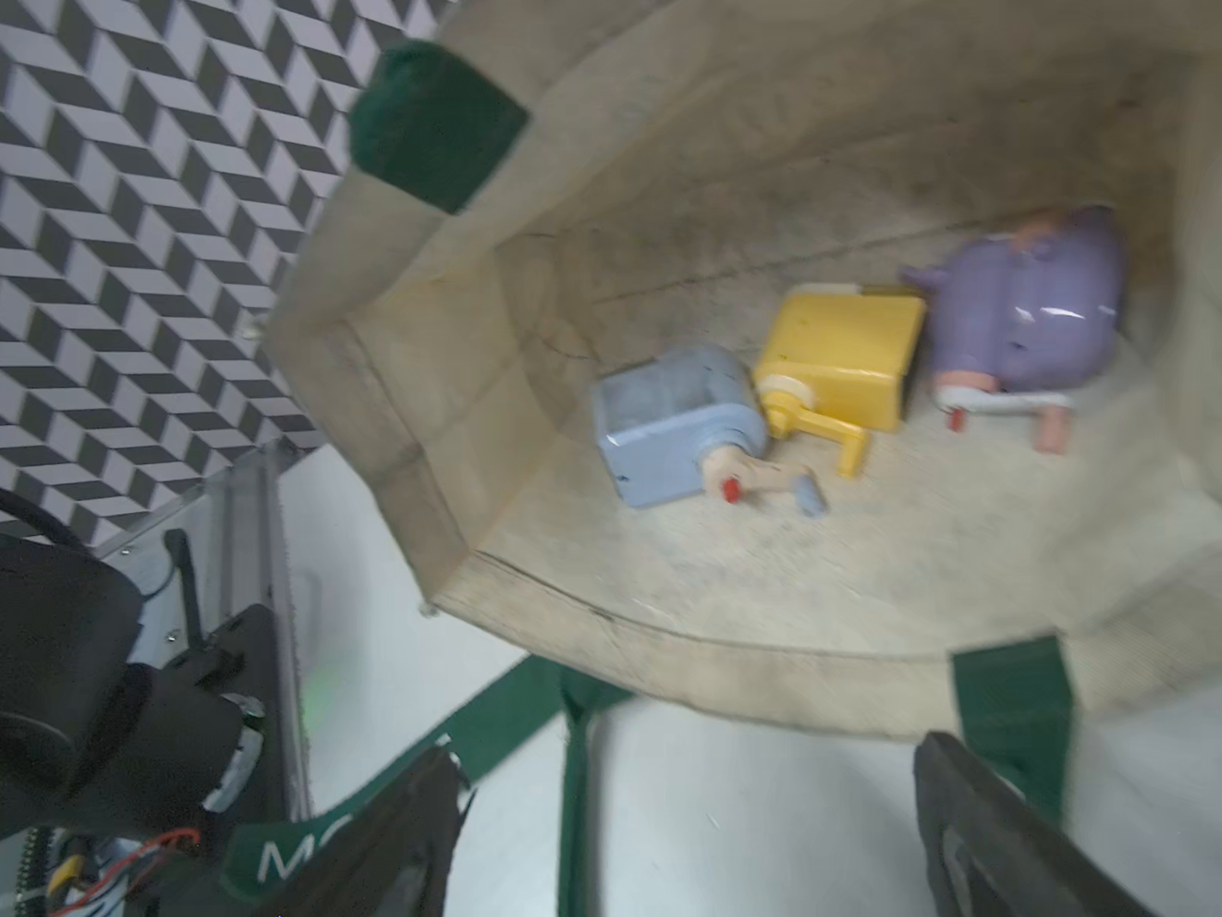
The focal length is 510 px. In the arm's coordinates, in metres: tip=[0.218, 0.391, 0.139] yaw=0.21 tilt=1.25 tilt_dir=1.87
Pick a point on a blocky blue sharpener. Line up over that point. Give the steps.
Blocky blue sharpener: pixel (677, 420)
Going straight down, the gripper lands at: (728, 877)
Error right in the picture: about 0.003 m
Error up in the picture: about 0.157 m
Picture right, in the arm's axes = (cos(yaw), sin(yaw)) = (cos(0.21), sin(0.21)) = (0.978, 0.208)
Picture up, in the arm's axes = (-sin(yaw), cos(yaw)) = (-0.208, 0.978)
Move = error right * picture right + error up * picture up = 0.003 * (0.978, 0.208) + 0.157 * (-0.208, 0.978) = (-0.030, 0.154) m
Target = tip + move = (0.218, 0.391) + (-0.030, 0.154) = (0.188, 0.545) m
Distance to move = sqrt((-0.030)^2 + 0.154^2) = 0.157 m
Lined up before the move (within 0.02 m)? 0.157 >= 0.02, so no
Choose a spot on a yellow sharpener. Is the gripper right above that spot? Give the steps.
Yellow sharpener: pixel (843, 358)
Going straight down, the gripper lands at: (728, 877)
Error right in the picture: about 0.083 m
Error up in the picture: about 0.174 m
Picture right, in the arm's axes = (cos(yaw), sin(yaw)) = (cos(0.21), sin(0.21)) = (0.978, 0.208)
Picture up, in the arm's axes = (-sin(yaw), cos(yaw)) = (-0.208, 0.978)
Move = error right * picture right + error up * picture up = 0.083 * (0.978, 0.208) + 0.174 * (-0.208, 0.978) = (0.045, 0.187) m
Target = tip + move = (0.218, 0.391) + (0.045, 0.187) = (0.263, 0.578) m
Distance to move = sqrt(0.045^2 + 0.187^2) = 0.192 m
Lined up (within 0.02 m)? 0.192 >= 0.02, so no
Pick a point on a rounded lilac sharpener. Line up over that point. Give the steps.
Rounded lilac sharpener: pixel (1025, 317)
Going straight down, the gripper lands at: (728, 877)
Error right in the picture: about 0.156 m
Error up in the picture: about 0.169 m
Picture right, in the arm's axes = (cos(yaw), sin(yaw)) = (cos(0.21), sin(0.21)) = (0.978, 0.208)
Picture up, in the arm's axes = (-sin(yaw), cos(yaw)) = (-0.208, 0.978)
Move = error right * picture right + error up * picture up = 0.156 * (0.978, 0.208) + 0.169 * (-0.208, 0.978) = (0.117, 0.198) m
Target = tip + move = (0.218, 0.391) + (0.117, 0.198) = (0.335, 0.589) m
Distance to move = sqrt(0.117^2 + 0.198^2) = 0.230 m
Lined up before the move (within 0.02 m)? 0.230 >= 0.02, so no
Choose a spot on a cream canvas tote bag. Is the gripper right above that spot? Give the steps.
Cream canvas tote bag: pixel (677, 604)
Going straight down, the gripper lands at: (728, 877)
Error right in the picture: about -0.010 m
Error up in the picture: about 0.096 m
Picture right, in the arm's axes = (cos(yaw), sin(yaw)) = (cos(0.21), sin(0.21)) = (0.978, 0.208)
Picture up, in the arm's axes = (-sin(yaw), cos(yaw)) = (-0.208, 0.978)
Move = error right * picture right + error up * picture up = -0.010 * (0.978, 0.208) + 0.096 * (-0.208, 0.978) = (-0.030, 0.092) m
Target = tip + move = (0.218, 0.391) + (-0.030, 0.092) = (0.188, 0.483) m
Distance to move = sqrt((-0.030)^2 + 0.092^2) = 0.097 m
Lined up (within 0.02 m)? 0.097 >= 0.02, so no
